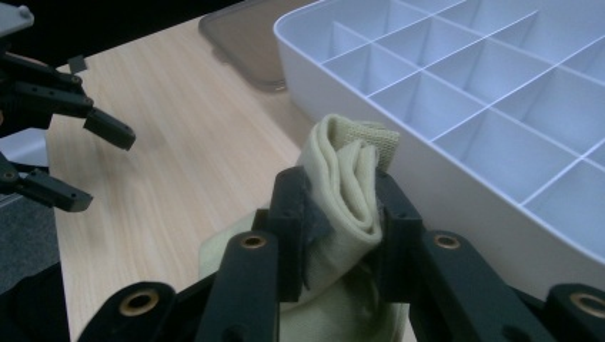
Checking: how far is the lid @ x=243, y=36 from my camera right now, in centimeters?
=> Approximately 42.8 centimeters
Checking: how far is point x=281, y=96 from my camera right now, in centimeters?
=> Approximately 33.7 centimeters
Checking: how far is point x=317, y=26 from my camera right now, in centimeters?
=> Approximately 31.5 centimeters
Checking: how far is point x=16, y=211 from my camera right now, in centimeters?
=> Approximately 107.5 centimeters
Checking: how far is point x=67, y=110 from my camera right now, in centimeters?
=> Approximately 24.6 centimeters
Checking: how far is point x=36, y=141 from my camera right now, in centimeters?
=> Approximately 126.1 centimeters
